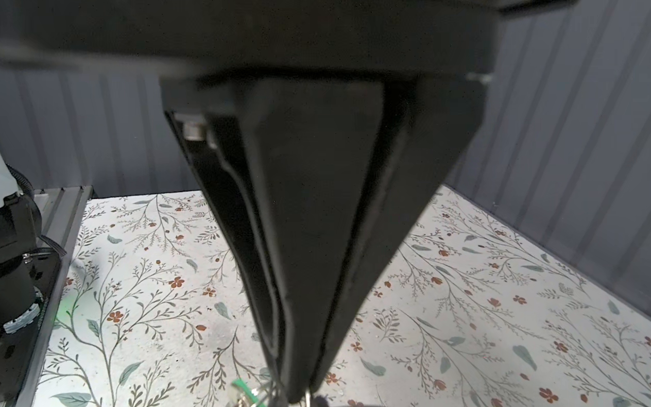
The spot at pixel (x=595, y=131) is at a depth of 22.5 in.
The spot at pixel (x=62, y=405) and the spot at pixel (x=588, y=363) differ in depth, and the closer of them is the spot at pixel (x=62, y=405).
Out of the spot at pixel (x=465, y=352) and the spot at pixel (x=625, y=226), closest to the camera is the spot at pixel (x=465, y=352).
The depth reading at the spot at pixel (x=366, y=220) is 2.5 in.
